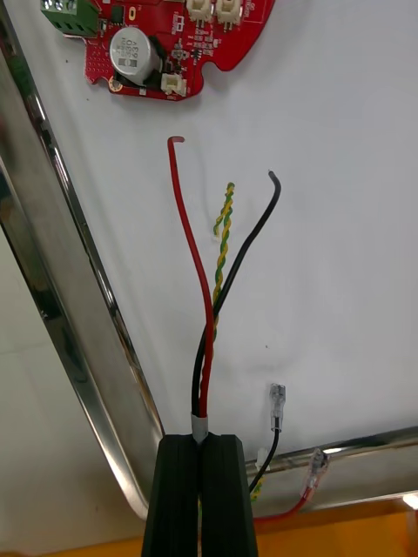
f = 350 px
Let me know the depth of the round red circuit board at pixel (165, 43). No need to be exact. 13 cm
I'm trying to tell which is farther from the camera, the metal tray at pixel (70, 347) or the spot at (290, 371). the spot at (290, 371)
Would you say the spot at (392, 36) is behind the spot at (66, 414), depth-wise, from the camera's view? no
